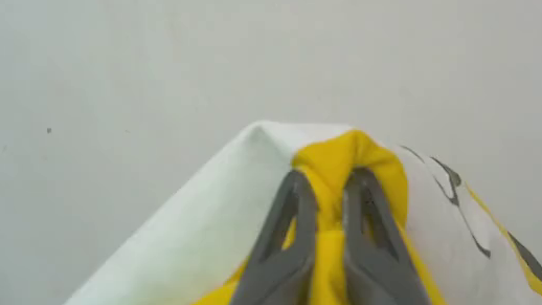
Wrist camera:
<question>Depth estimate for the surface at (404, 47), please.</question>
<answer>17.1 inches</answer>
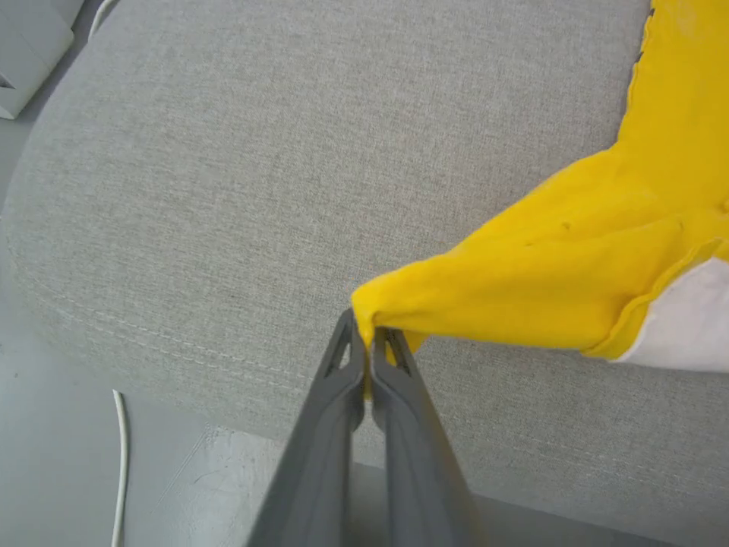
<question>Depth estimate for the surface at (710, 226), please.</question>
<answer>5.6 inches</answer>
